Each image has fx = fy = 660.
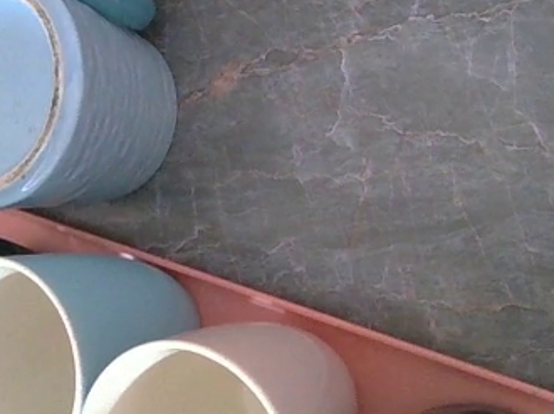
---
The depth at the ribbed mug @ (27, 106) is 262 mm.
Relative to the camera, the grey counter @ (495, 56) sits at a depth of 271 mm.
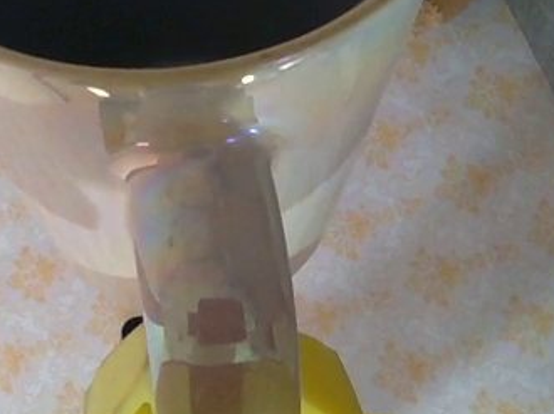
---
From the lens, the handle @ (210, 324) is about 79 mm away.
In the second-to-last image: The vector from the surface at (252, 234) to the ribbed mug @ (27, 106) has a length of 117 mm.
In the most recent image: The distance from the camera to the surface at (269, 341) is 81 mm.
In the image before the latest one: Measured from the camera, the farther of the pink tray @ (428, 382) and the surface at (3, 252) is the surface at (3, 252).
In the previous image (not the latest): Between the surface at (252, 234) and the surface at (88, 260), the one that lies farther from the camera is the surface at (252, 234).
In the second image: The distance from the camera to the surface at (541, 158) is 643 mm.
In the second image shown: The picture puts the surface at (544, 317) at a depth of 624 mm.
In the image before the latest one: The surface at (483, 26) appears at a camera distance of 273 mm.
